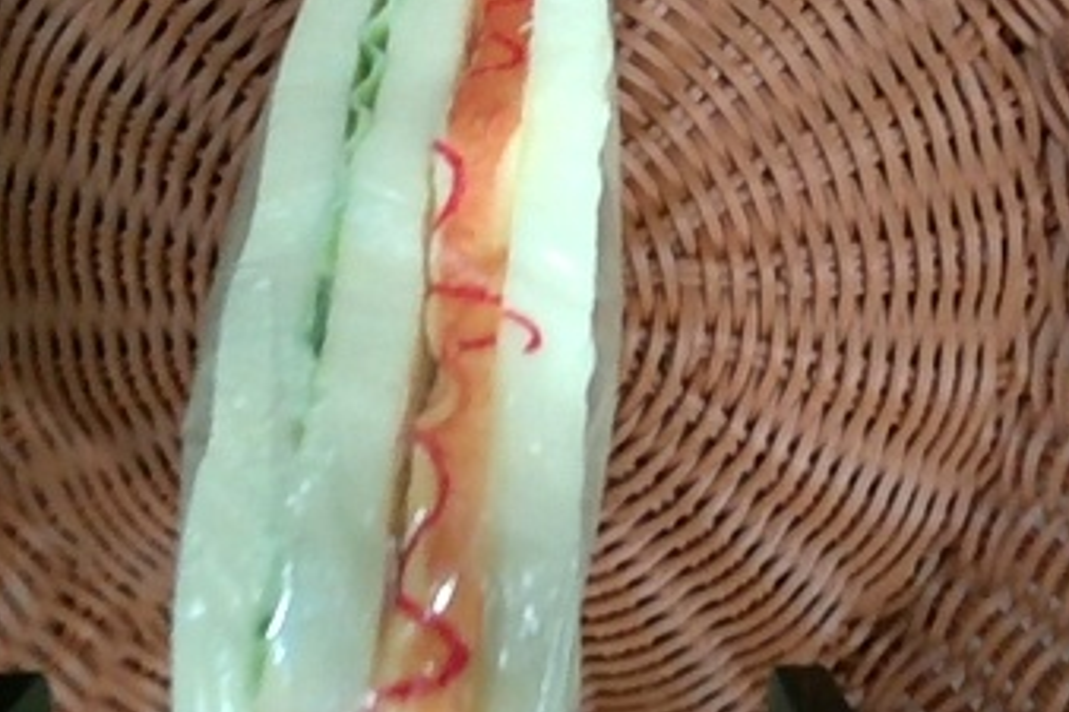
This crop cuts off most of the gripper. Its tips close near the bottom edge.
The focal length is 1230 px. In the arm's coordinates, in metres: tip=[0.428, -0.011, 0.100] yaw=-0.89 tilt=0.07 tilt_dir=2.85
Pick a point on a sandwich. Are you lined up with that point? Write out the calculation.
Sandwich: pixel (403, 473)
Where the gripper would land: (477, 690)
Error right in the image ~ -0.006 m
Error up in the image ~ 0.033 m
Image right, in the arm's axes = (cos(yaw), sin(yaw)) = (cos(-0.89), sin(-0.89)) = (0.629, -0.777)
Image up, in the arm's axes = (-sin(yaw), cos(yaw)) = (0.777, 0.629)
Move = error right * image right + error up * image up = -0.006 * (0.629, -0.777) + 0.033 * (0.777, 0.629) = (0.022, 0.025) m
Target = tip + move = (0.428, -0.011) + (0.022, 0.025) = (0.450, 0.014) m
Length of the move = sqrt(0.022**2 + 0.025**2) = 0.033 m
Lined up (within 0.02 m)? 0.033 >= 0.02, so no
